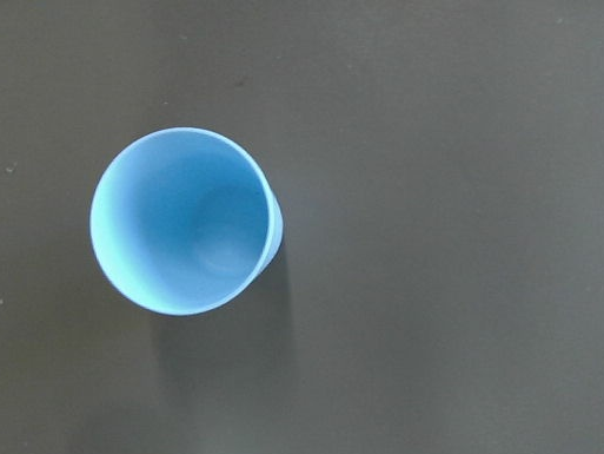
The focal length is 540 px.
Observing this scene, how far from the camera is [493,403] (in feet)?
0.921

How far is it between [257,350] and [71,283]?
115 mm

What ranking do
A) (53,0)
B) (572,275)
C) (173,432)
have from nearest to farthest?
(572,275) → (173,432) → (53,0)

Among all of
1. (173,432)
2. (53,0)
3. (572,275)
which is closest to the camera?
(572,275)

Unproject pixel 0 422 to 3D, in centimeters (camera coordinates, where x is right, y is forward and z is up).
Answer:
(-17.2, 31.8, -11.2)

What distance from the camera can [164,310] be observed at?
22.1 centimetres

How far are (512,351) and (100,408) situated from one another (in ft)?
0.740

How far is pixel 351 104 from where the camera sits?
0.298 m

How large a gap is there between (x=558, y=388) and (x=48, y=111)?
1.054 feet

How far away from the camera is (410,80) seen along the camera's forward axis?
0.964ft

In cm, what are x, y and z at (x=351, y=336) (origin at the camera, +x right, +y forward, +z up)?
(2.6, 29.3, -5.8)

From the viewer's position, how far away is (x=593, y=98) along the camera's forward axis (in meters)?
0.280

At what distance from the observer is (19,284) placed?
12.62 inches

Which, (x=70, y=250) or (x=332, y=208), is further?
(x=70, y=250)

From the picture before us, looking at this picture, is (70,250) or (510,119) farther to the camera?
(70,250)

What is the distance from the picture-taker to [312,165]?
11.80 inches

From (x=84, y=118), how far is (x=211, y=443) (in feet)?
0.651

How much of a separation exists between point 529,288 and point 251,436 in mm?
166

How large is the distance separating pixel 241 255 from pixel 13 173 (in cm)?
14.8

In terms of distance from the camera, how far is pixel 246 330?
0.301 metres

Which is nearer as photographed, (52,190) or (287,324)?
(287,324)

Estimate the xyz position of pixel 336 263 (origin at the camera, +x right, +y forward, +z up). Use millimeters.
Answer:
(19, 296, -20)

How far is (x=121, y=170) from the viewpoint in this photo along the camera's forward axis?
0.232 metres
